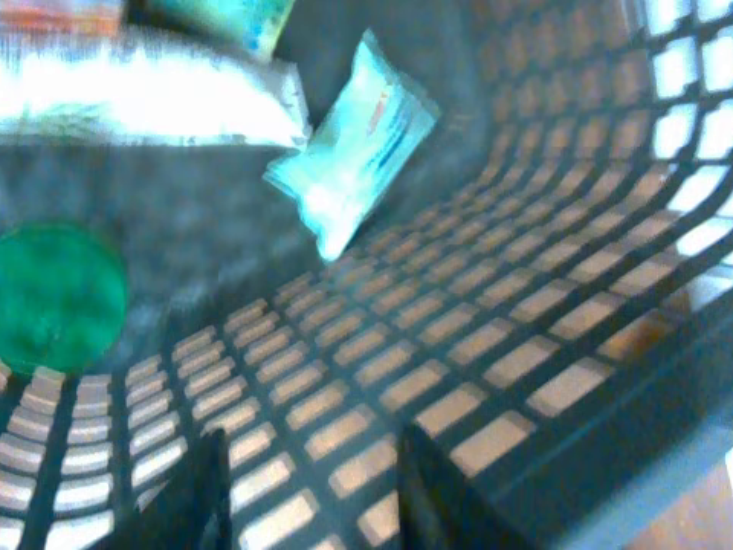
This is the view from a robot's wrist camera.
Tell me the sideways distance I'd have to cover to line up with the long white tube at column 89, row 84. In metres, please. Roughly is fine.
Left 0.11m.

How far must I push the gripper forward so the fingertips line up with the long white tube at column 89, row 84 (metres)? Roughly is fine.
~0.19m.

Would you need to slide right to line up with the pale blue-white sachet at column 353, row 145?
Yes.

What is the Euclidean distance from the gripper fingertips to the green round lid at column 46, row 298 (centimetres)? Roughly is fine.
~19cm.

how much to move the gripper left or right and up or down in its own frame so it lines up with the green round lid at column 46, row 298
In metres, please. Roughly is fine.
Left 0.13m, down 0.04m.

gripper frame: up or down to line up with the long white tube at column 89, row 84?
Up.

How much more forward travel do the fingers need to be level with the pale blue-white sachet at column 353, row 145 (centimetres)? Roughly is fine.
~25cm.

